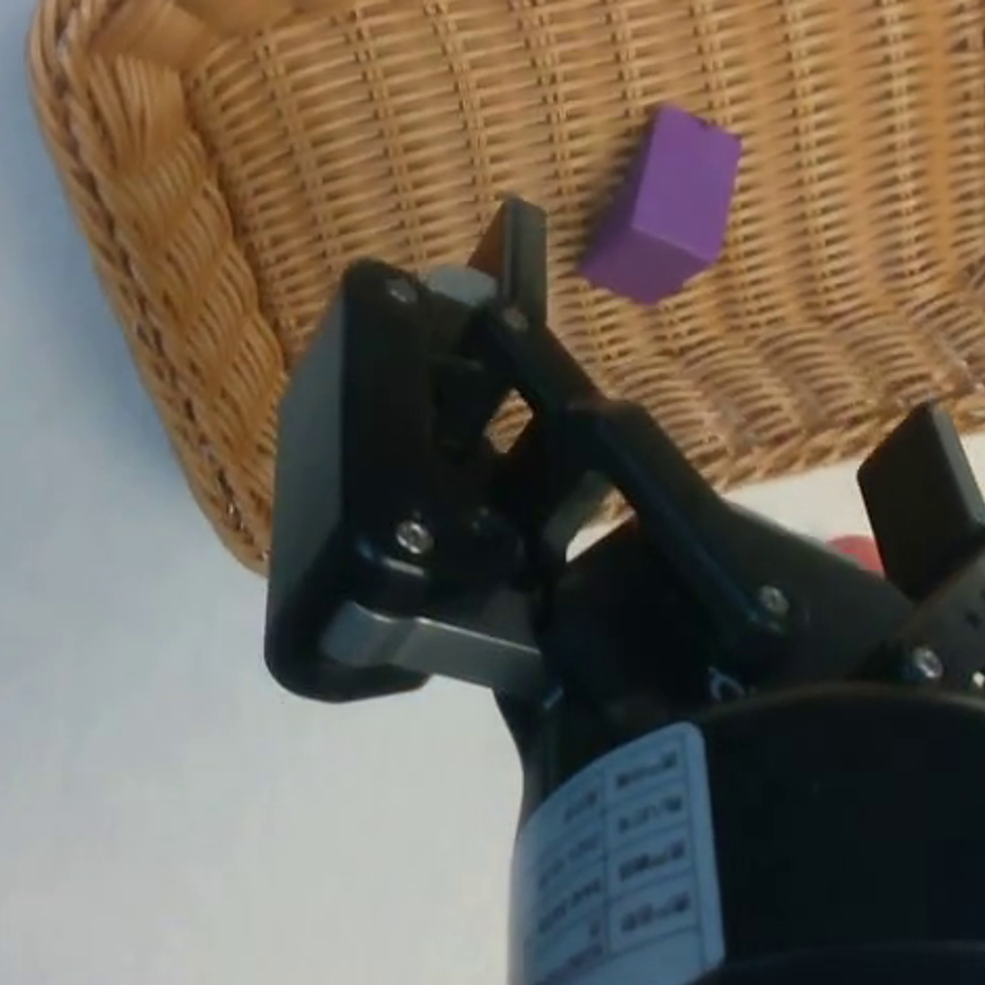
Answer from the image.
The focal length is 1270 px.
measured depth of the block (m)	0.391
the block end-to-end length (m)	0.060
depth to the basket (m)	0.355
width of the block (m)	0.037
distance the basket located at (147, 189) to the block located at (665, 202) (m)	0.152
